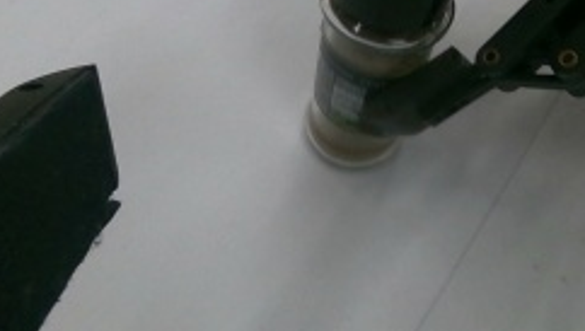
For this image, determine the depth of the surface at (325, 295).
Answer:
Roughly 19.0 centimetres.
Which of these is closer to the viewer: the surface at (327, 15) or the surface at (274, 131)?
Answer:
The surface at (327, 15).
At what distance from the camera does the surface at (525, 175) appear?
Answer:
Roughly 21.7 centimetres.
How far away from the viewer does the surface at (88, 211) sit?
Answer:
Roughly 8.4 centimetres.
